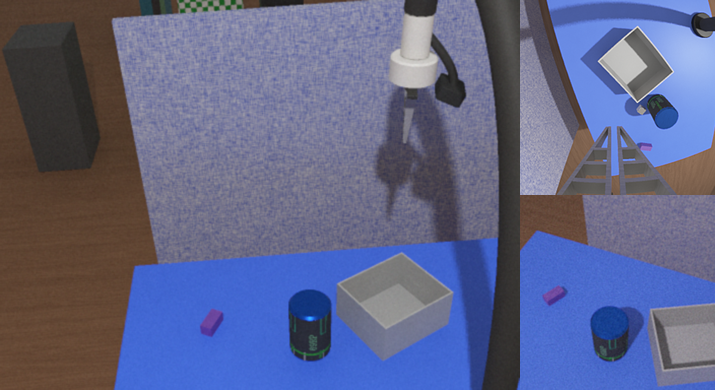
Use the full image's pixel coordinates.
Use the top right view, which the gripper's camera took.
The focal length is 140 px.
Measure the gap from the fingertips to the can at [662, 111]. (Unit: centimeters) Roughly 29.5 centimeters
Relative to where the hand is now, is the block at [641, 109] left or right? Right
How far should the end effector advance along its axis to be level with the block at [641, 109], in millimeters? Roughly 328 millimeters
